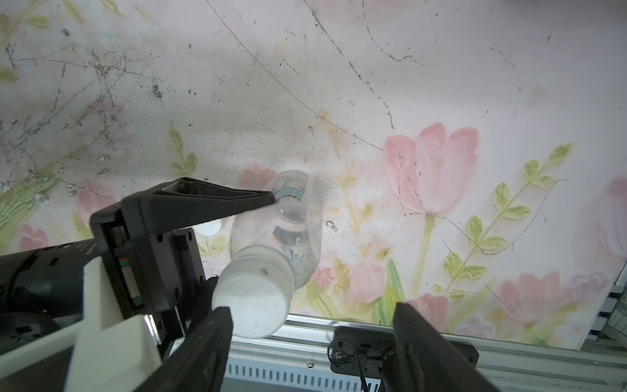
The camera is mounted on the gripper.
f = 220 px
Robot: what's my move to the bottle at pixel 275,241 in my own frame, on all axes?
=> 0.9 inches to the left, 0.1 inches up, 1.8 inches forward
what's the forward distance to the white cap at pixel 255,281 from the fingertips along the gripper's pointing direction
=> 0.6 inches
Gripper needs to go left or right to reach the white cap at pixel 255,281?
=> left
